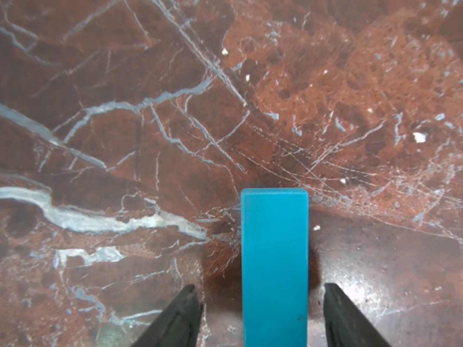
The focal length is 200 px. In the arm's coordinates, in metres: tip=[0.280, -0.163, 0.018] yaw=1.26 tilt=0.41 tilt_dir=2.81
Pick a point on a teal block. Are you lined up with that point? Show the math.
Teal block: pixel (274, 276)
Spot straight below the gripper: (259, 294)
Gap right in the picture ≈ 0.007 m
Gap up in the picture ≈ 0.012 m
Picture right, in the arm's axes = (cos(yaw), sin(yaw)) = (cos(1.26), sin(1.26)) = (0.306, 0.952)
Picture up, in the arm's axes = (-sin(yaw), cos(yaw)) = (-0.952, 0.306)
Move = gap right × picture right + gap up × picture up = 0.007 × (0.306, 0.952) + 0.012 × (-0.952, 0.306) = (-0.009, 0.010) m
Target = tip + move = (0.280, -0.163) + (-0.009, 0.010) = (0.271, -0.153) m
Distance to move = √((-0.009)² + 0.010²) = 0.013 m
Lined up (within 0.02 m)? 0.013 < 0.02, so yes
